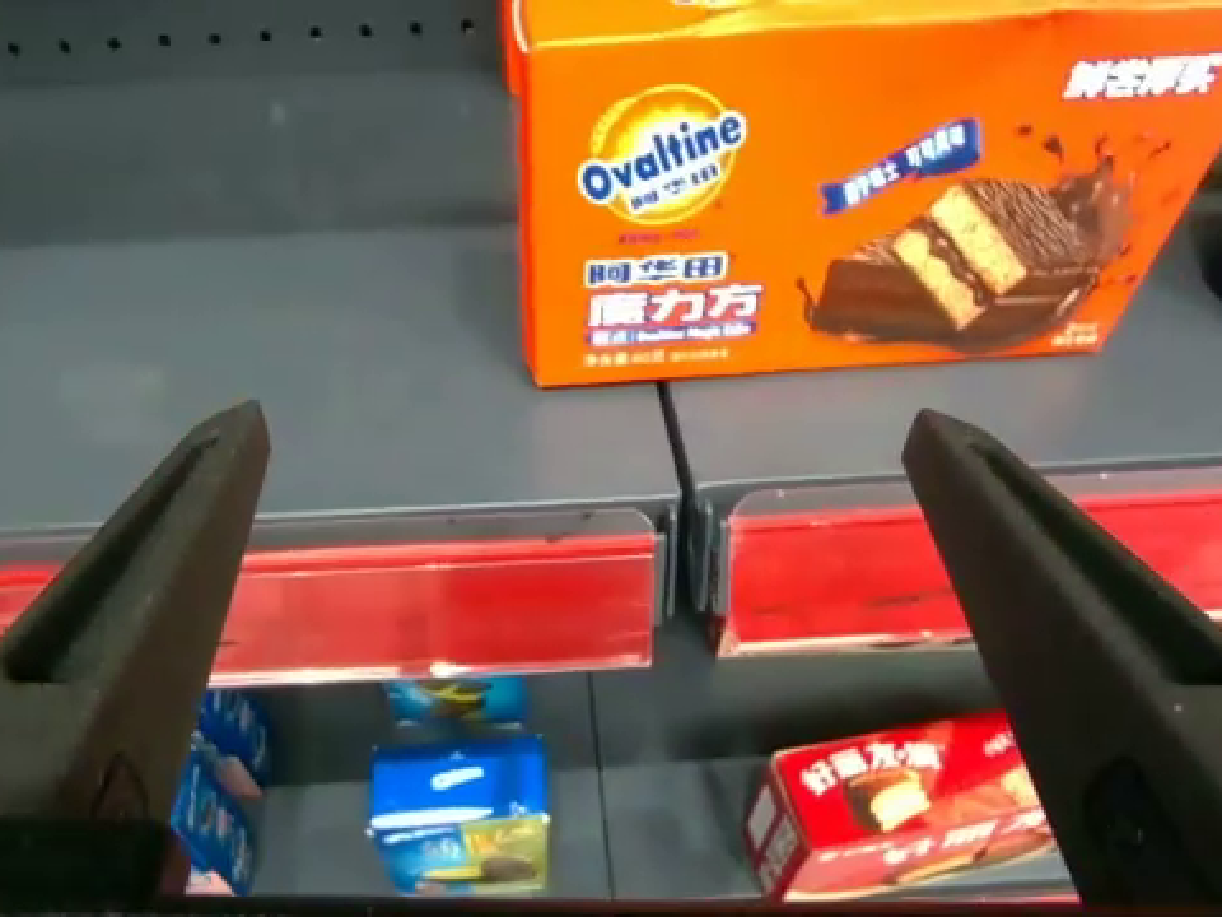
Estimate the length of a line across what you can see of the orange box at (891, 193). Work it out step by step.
True span ≈ 17.3 cm
Edge pixels: (523, 193), (1190, 193)
Span in the image = 1190 - 523 = 667 px
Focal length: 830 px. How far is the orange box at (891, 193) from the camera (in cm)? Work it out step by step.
Distance = focal length · true span / span in the image = 830 · 17.3 / 667 = 21.5 cm
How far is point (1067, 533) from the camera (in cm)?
9.5
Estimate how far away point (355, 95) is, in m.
0.393
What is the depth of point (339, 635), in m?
0.229
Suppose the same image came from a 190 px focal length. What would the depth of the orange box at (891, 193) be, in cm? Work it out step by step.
Distance = focal length · true span / span in the image = 190 · 17.3 / 667 = 4.9 cm
